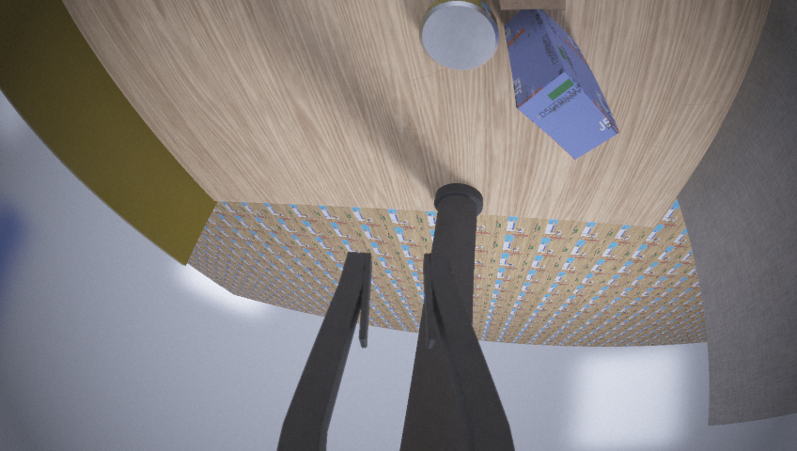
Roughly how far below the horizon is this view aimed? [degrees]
30°.
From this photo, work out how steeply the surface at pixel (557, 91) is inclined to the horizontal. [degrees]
0°.
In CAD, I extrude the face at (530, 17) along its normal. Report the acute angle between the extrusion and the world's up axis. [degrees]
90°.
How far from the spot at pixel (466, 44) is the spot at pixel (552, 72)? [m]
0.14 m.
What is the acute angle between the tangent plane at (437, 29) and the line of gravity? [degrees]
90°.
